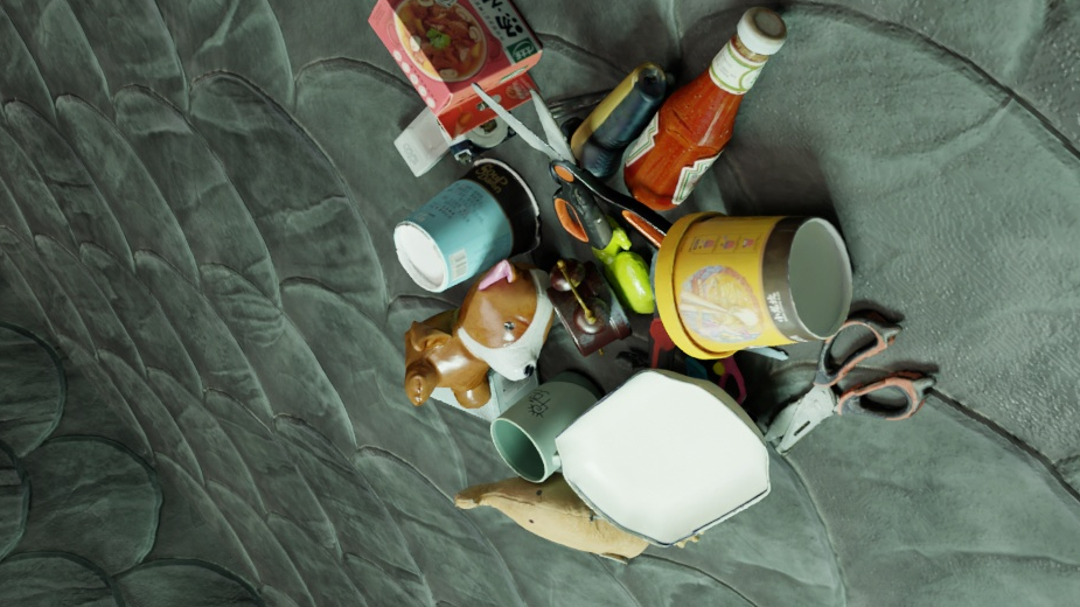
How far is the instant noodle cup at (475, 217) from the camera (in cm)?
107.9
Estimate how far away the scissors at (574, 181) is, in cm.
87.9
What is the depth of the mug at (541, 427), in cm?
114.9
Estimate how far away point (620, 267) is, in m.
0.985
